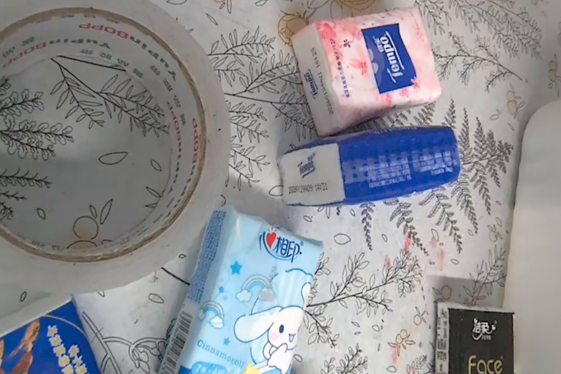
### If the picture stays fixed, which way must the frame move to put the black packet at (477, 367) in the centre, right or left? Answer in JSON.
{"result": "right"}

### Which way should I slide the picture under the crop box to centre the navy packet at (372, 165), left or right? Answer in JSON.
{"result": "left"}

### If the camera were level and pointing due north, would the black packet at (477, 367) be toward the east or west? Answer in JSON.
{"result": "east"}

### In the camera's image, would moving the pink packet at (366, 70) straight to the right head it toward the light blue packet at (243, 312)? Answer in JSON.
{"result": "no"}

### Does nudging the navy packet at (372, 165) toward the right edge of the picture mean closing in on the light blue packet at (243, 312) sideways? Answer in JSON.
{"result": "no"}

